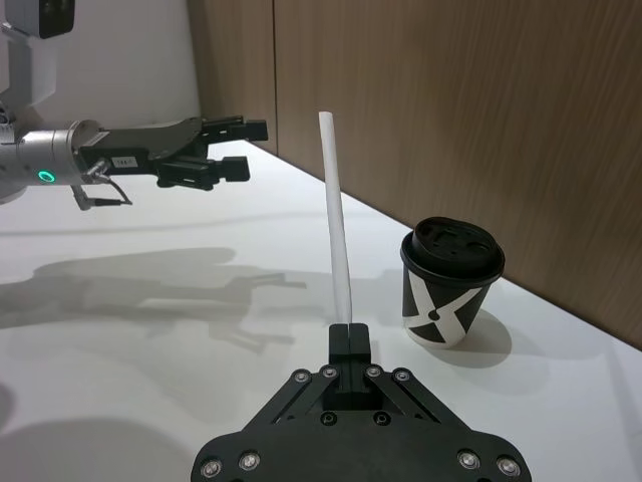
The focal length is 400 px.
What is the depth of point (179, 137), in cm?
33.0
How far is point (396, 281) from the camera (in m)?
0.471
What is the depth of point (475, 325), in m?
0.412
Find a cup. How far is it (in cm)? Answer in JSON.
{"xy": [453, 261], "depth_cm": 32.3}
